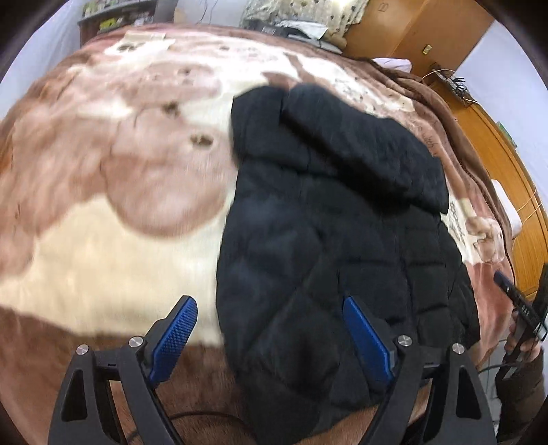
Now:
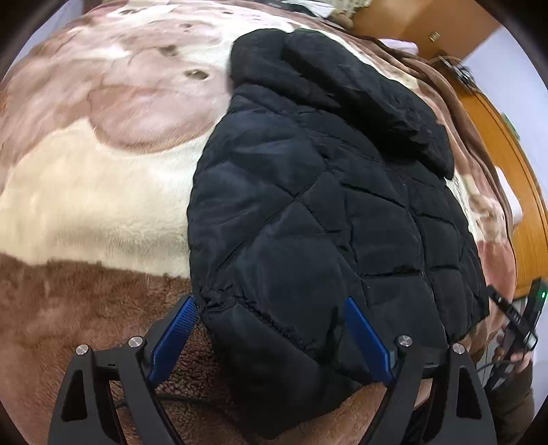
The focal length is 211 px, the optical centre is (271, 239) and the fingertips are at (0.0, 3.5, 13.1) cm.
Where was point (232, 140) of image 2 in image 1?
[244, 240]
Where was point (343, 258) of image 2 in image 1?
[335, 325]
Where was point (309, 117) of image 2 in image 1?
[308, 190]
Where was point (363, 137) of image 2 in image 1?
[358, 198]
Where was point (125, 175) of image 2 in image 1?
[155, 264]
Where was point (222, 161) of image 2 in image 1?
[237, 261]
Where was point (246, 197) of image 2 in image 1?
[259, 295]
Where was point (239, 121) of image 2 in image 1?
[248, 213]
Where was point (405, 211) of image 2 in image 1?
[394, 269]
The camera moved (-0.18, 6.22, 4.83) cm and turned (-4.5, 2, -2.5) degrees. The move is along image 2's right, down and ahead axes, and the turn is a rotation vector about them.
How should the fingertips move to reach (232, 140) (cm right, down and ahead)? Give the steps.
Match in image 1: (244, 240)
Lens distortion: too large to triangulate
Depth by eye ≈ 15.7 cm
Right of the camera ≈ -3.3 cm
Down from the camera ≈ -8.1 cm
From the fingertips = (right, down, depth) − fingertips = (-3.3, -8.1, 15.7) − (0.0, 3.5, 13.1) = (-3.3, -11.6, 2.6) cm
Between the fingers? no
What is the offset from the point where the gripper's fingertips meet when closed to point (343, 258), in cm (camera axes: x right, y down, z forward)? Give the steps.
Match in image 1: (335, 325)
Lens distortion: too large to triangulate
Depth by eye ≈ 15.7 cm
Right of the camera ≈ 5.6 cm
Down from the camera ≈ 1.5 cm
From the fingertips = (right, down, depth) − fingertips = (5.6, 1.5, 15.7) − (0.0, 3.5, 13.1) = (5.6, -2.0, 2.6) cm
Between the fingers? no
